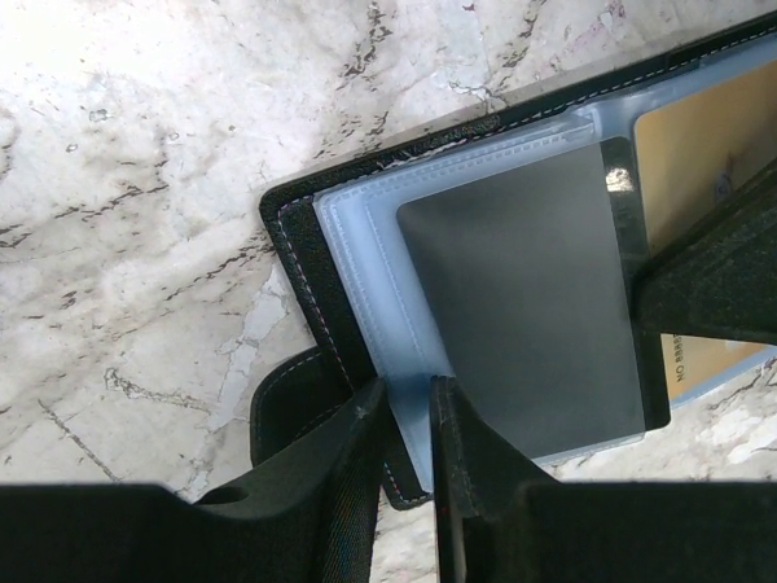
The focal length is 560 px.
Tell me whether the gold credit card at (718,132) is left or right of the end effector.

Right

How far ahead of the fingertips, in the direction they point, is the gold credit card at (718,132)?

About 43 mm

